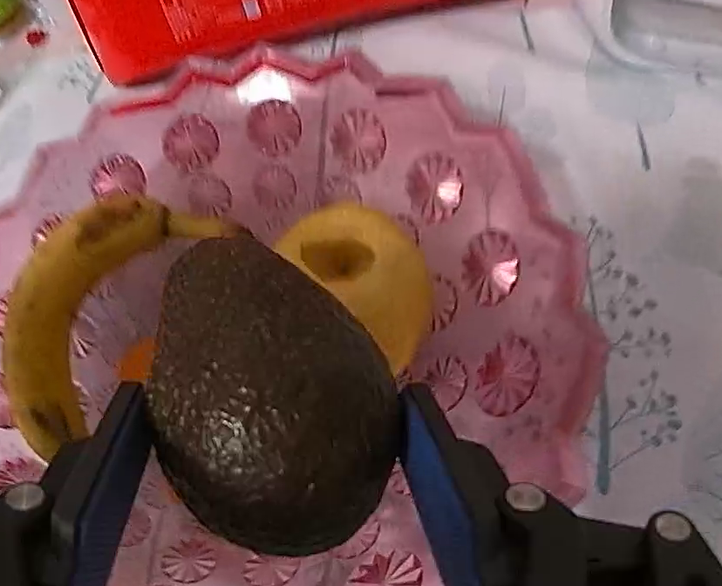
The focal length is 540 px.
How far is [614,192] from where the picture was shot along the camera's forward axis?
0.845 ft

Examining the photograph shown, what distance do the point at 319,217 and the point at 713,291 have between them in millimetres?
202

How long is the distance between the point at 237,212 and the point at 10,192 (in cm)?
19.6

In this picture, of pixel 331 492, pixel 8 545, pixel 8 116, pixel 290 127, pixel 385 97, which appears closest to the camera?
pixel 8 545

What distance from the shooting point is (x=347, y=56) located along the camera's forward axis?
22.1cm

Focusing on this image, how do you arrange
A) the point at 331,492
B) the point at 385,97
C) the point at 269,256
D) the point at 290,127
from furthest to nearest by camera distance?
1. the point at 290,127
2. the point at 385,97
3. the point at 269,256
4. the point at 331,492

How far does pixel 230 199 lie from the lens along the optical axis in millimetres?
259

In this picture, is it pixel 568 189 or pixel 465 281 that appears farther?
pixel 568 189

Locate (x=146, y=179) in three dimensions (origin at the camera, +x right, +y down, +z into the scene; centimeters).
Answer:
(-10.8, -5.8, 25.1)

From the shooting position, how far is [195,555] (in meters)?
0.19

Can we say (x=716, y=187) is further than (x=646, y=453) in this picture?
Yes

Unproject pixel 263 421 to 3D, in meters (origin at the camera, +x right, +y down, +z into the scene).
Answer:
(-0.017, 0.023, 0.093)

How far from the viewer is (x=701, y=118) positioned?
26.8cm

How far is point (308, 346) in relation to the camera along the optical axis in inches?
3.98

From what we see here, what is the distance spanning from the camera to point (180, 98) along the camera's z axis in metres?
0.24

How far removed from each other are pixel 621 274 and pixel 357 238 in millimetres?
140

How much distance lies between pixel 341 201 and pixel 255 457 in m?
0.17

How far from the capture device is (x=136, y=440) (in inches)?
3.90

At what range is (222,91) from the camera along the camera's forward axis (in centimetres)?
23.9

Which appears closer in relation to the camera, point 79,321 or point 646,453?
point 646,453

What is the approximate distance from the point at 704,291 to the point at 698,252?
0.02 m

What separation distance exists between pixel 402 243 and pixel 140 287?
0.468ft

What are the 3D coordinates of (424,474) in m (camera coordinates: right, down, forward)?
(0.013, 0.035, 0.100)
